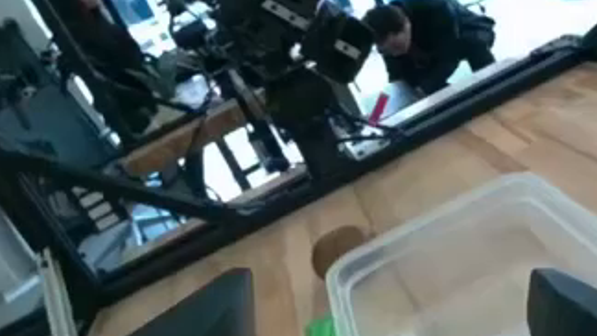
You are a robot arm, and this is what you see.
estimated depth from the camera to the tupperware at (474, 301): 43 cm
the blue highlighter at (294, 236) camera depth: No blue highlighter in this image
